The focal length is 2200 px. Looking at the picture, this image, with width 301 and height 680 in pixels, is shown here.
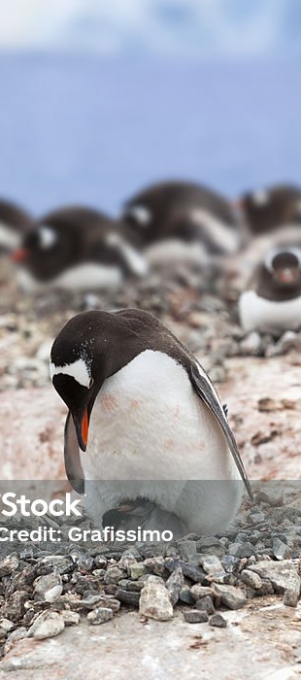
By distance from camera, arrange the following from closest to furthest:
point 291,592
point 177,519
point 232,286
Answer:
point 291,592, point 177,519, point 232,286

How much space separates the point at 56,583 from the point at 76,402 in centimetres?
61

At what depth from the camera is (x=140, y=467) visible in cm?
746

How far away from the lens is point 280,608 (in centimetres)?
651

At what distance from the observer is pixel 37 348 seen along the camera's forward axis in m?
14.9

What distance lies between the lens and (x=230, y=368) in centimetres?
1241

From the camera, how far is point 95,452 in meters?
7.53

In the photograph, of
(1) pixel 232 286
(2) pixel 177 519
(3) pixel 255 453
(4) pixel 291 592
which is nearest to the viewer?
(4) pixel 291 592

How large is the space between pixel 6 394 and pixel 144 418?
5.08 metres

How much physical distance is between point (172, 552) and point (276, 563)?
16.2 inches

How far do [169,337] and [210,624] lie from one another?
5.52ft

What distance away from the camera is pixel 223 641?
6.07m

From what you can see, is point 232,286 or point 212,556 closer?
point 212,556

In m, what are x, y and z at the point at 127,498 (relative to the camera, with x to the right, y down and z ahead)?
(-0.08, 0.56, 7.68)

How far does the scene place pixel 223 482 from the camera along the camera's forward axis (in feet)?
25.5

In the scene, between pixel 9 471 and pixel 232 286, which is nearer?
pixel 9 471

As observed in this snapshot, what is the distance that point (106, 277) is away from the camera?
1768 cm

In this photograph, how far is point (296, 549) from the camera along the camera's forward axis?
294 inches

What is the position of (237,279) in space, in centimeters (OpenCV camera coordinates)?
(76, -53, 1925)

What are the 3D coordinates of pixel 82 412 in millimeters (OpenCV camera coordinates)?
(-223, 236, 7160)

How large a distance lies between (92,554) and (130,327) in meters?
0.79

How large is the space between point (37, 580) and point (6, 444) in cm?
409

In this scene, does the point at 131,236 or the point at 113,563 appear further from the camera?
the point at 131,236
